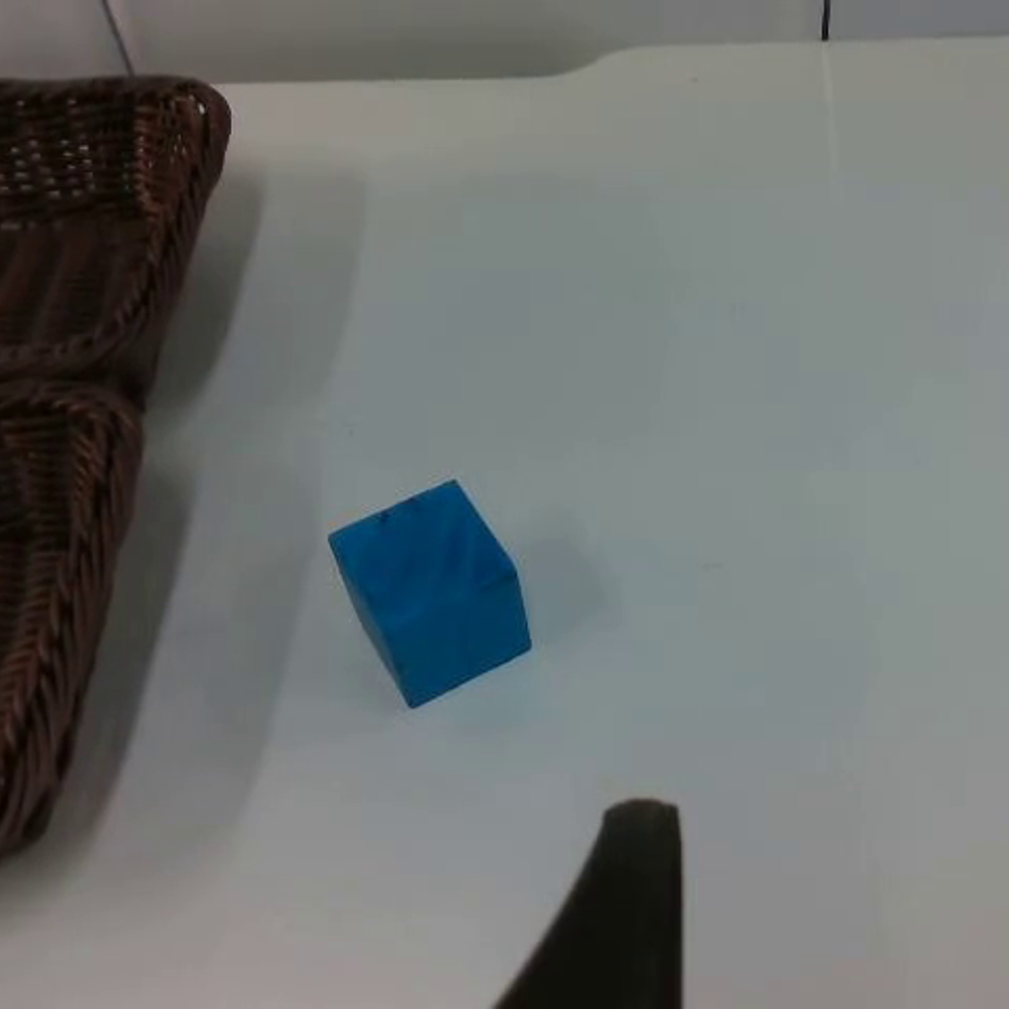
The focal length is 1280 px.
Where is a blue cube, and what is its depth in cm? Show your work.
Pixel: (434, 583)
Opposite edges: (393, 505), (478, 674)
Size in the image = sqrt((478 - 393)^2 + (674 - 505)^2) = 189 px
True size: about 6.7 cm
Depth = focal length * true size / size in the image = 1280 * 6.7 / 189 = 45.4 cm
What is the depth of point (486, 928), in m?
0.401
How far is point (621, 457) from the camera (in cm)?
52.6
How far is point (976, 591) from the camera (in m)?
0.477
